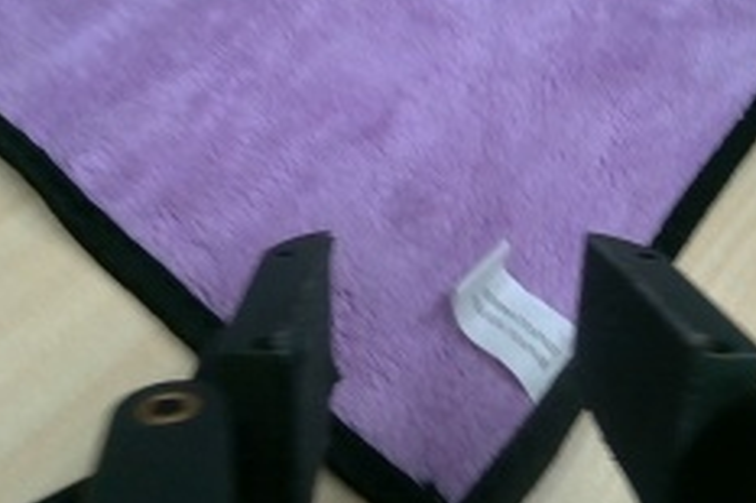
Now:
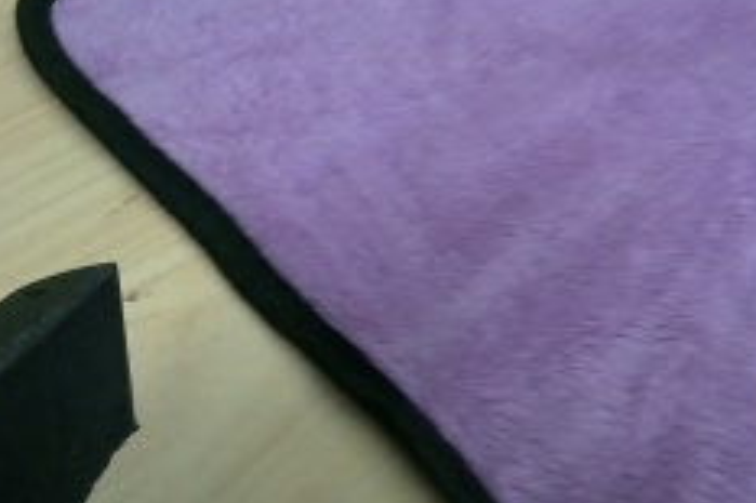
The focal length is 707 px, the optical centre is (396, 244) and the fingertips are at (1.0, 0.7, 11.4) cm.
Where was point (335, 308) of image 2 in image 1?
out of view
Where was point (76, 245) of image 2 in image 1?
out of view
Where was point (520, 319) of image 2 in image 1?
[108, 61]
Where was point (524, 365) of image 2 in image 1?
[106, 91]
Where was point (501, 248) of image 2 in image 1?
[98, 15]
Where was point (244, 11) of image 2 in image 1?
out of view
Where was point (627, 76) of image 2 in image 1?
out of view
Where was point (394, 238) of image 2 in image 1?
[4, 12]
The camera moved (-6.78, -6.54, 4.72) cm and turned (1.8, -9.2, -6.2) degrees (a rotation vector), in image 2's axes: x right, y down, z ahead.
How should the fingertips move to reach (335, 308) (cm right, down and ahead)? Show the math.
Match in image 1: out of view, so can't triangulate
Depth ~ 15.2 cm
Right of the camera = (x - centre x) * depth / focal length = (335 - 396) * 15.2 / 707 = -1.3 cm
Down from the camera = (y - centre y) * depth / focal length = (308 - 244) * 15.2 / 707 = 1.4 cm
From the fingertips = (right, down, depth) - fingertips = (-1.3, 1.4, 15.2) - (1.0, 0.7, 11.4) = (-2.3, 0.7, 3.8) cm
Between the fingers? no
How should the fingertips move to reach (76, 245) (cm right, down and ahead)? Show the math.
Match in image 1: out of view, so can't triangulate
Depth ~ 15.6 cm
Right of the camera = (x - centre x) * depth / focal length = (76 - 396) * 15.6 / 707 = -7.1 cm
Down from the camera = (y - centre y) * depth / focal length = (245 - 244) * 15.6 / 707 = 0.0 cm
From the fingertips = (right, down, depth) - fingertips = (-7.1, 0.0, 15.6) - (1.0, 0.7, 11.4) = (-8.1, -0.7, 4.2) cm
Between the fingers? no
